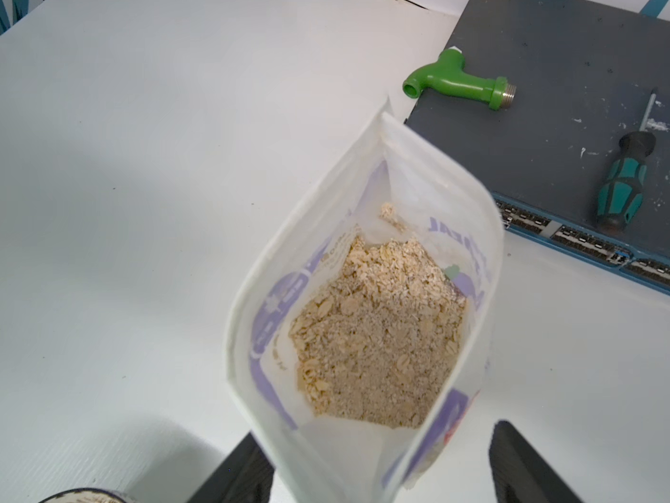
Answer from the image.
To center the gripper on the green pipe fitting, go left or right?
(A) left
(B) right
B

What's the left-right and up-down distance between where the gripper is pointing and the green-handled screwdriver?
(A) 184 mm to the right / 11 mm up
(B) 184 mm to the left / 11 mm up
A

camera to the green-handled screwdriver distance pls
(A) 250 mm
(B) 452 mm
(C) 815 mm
A

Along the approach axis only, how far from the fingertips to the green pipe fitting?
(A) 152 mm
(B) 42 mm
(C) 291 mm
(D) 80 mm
C

